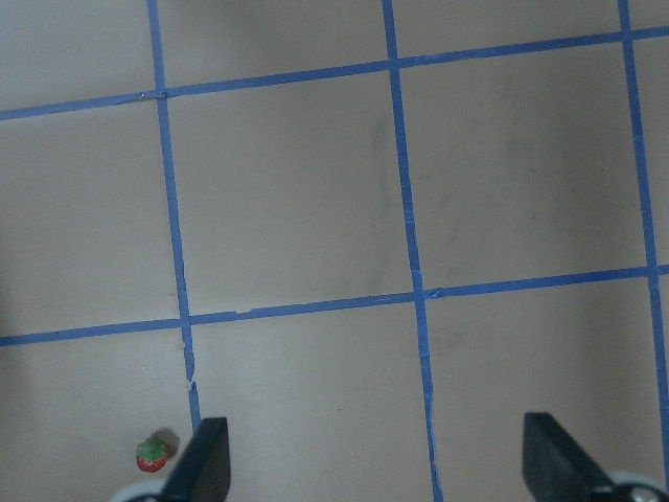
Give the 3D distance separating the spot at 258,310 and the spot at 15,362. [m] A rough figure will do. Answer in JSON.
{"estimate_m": 0.27}
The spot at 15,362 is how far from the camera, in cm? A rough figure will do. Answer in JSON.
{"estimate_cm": 51}
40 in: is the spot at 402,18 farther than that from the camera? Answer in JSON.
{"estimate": false}
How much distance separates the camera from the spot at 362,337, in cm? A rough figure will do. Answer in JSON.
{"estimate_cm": 50}
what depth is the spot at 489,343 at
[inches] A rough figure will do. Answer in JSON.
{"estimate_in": 19}
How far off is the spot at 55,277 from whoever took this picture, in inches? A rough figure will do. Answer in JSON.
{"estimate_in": 20}
